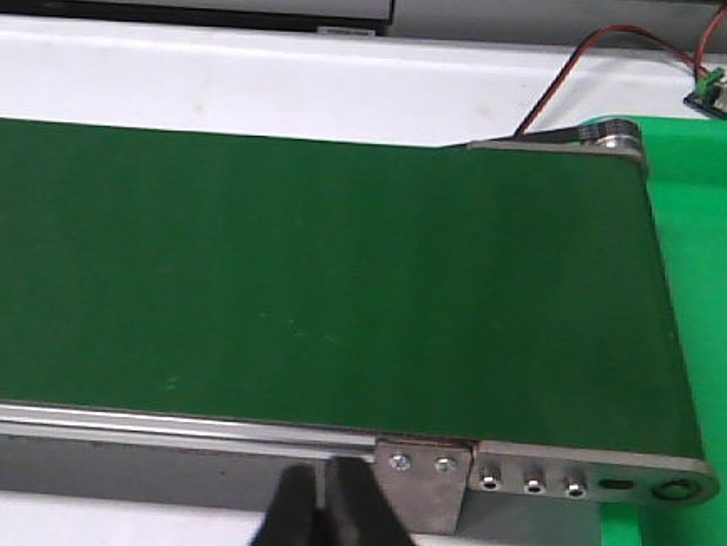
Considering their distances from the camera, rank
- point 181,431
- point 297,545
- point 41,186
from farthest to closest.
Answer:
point 41,186, point 181,431, point 297,545

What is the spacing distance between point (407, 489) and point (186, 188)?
157mm

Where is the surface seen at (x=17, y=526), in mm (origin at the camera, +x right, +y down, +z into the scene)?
(-137, 101, 320)

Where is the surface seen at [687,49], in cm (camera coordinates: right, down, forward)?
(20.6, -14.2, 54.8)

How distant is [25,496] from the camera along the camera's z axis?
0.329m

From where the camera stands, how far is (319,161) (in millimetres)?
367

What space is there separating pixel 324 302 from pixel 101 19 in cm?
34.3

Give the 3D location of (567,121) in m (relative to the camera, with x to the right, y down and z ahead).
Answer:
(0.120, -0.090, 0.502)

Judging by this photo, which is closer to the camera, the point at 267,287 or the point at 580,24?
the point at 267,287

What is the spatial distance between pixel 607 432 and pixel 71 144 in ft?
0.835

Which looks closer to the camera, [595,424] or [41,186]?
[595,424]

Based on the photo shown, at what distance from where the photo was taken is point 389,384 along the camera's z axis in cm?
29.3

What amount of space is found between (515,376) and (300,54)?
0.312 metres

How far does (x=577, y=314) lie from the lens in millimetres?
317

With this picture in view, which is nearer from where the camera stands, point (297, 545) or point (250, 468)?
point (297, 545)

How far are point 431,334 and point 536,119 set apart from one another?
0.782ft

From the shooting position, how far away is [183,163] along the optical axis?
14.25 inches

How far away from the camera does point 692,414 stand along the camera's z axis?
29.1cm

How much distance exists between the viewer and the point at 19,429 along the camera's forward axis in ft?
0.932

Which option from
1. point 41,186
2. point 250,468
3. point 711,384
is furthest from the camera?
point 711,384

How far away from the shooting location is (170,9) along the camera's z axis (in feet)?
1.821

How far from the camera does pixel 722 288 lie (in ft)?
1.366

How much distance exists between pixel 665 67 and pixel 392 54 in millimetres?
171
